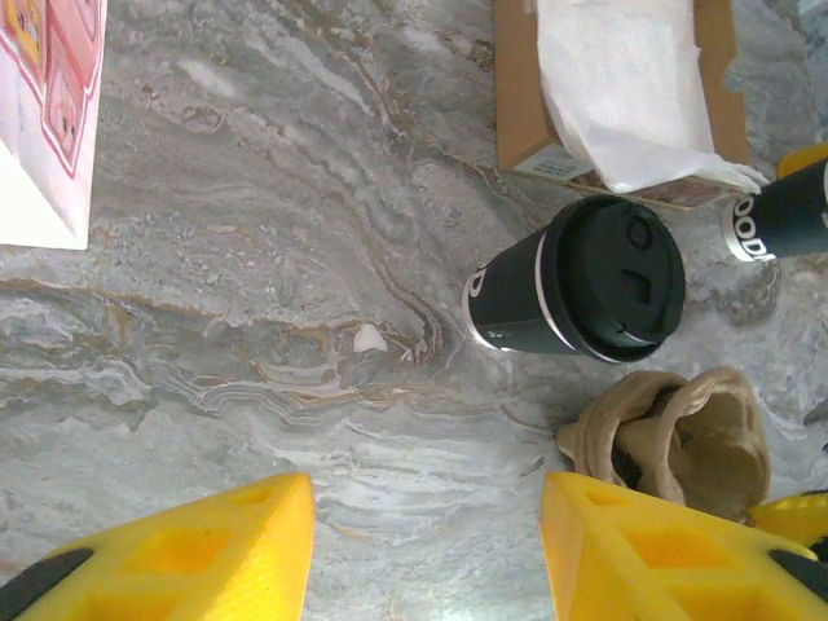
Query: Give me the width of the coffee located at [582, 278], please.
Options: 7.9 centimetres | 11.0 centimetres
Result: 11.0 centimetres
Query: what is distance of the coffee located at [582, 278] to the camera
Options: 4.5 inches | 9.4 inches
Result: 9.4 inches
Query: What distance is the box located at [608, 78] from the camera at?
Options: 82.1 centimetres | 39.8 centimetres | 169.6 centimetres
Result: 39.8 centimetres
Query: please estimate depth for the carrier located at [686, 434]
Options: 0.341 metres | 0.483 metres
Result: 0.341 metres
